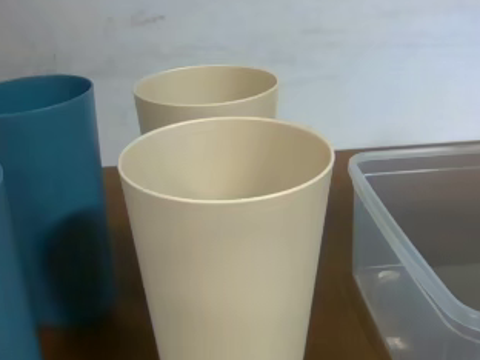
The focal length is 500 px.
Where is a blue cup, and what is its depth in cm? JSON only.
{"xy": [26, 117], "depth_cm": 28.3}
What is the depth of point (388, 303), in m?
0.314
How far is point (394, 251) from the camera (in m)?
0.274
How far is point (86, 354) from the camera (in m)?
0.348
